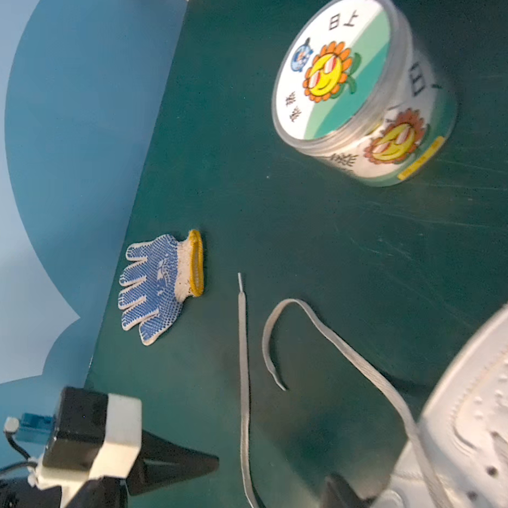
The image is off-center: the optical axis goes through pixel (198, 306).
Give the glove's coordinates in the camera frame, in metres, with axes x right, y down, z forward.
[-0.062, -0.009, 0.493]
